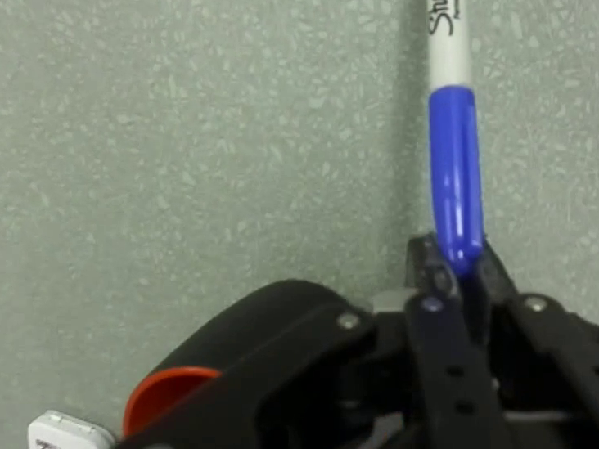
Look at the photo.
- Depth-wise, which is further back, point (564,159) or point (120,332)?
- point (120,332)
- Point (33,253) and point (383,235): which of them is farther from the lens?
- point (33,253)
- What is the depth separation between point (200,443) and point (395,150), the farther of the two?
- roughly 16.1 cm
- Looking at this photo, what's the depth of point (36,351)?
- roughly 39.3 cm
- Tell me the distance between point (33,253) and point (200,443).
- roughly 30.3 cm
